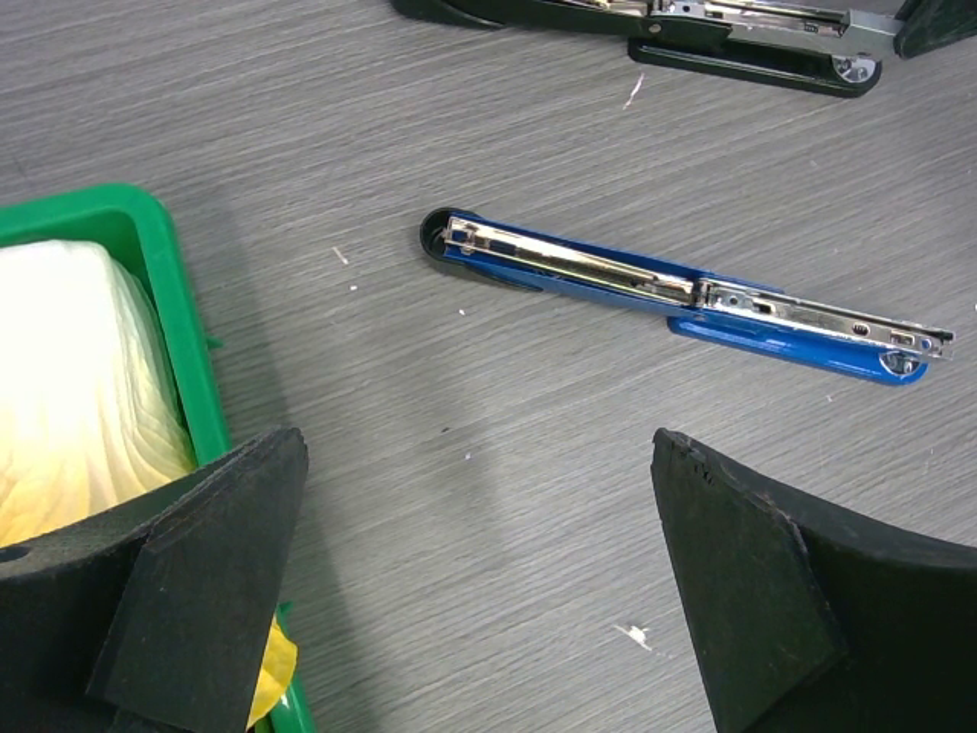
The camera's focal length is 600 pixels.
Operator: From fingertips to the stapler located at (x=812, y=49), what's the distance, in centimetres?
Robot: about 31.3 cm
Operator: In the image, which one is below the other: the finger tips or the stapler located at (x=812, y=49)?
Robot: the finger tips
